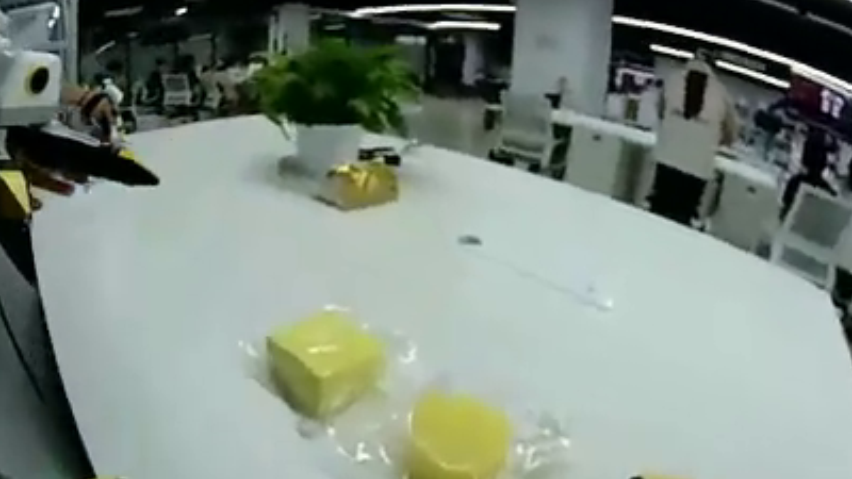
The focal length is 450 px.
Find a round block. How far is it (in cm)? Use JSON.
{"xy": [459, 439], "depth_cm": 29.5}
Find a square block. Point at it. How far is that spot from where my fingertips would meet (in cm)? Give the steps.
Where the fingertips would meet: pixel (414, 472), depth ~ 12.8 cm
Square block: pixel (322, 360), depth ~ 36.2 cm
Ahead = object depth - fingertip depth = 36.2 - 12.8 = 23.4 cm
Right of the fingertips ~ -5.5 cm
Down from the fingertips ~ 0.3 cm
Total distance = sqrt(ahead**2 + right**2 + down**2) = sqrt(23.4**2 + (-5.5)**2 + 0.3**2) = 24.0 cm
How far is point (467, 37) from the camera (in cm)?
518.2
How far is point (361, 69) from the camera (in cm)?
86.0
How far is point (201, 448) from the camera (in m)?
0.318
